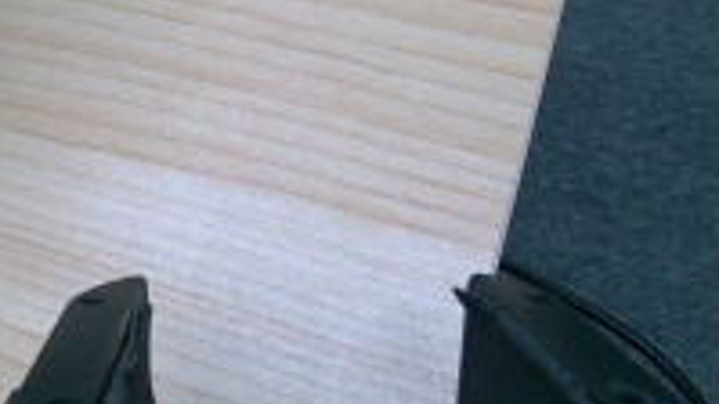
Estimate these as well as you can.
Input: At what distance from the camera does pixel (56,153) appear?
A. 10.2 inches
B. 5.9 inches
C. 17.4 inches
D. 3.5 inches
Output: B
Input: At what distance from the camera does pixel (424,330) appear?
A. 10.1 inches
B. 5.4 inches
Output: B
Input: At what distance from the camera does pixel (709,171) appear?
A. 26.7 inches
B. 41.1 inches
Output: B
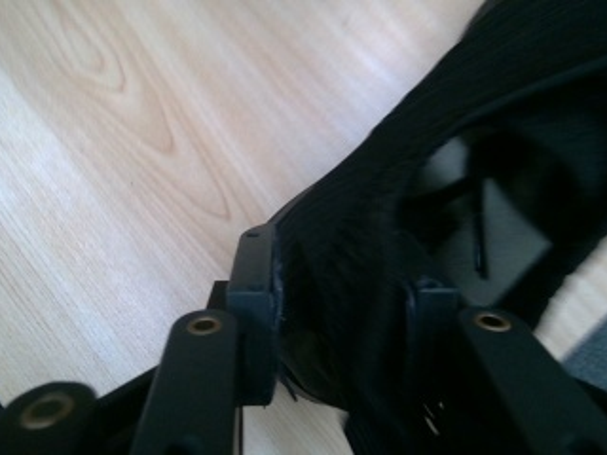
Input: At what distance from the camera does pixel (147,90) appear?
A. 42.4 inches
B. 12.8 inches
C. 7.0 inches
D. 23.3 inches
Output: C
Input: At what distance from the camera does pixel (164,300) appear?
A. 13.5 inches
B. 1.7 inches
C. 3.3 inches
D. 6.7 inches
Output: D
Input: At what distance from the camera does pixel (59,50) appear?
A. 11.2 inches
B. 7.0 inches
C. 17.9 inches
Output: B
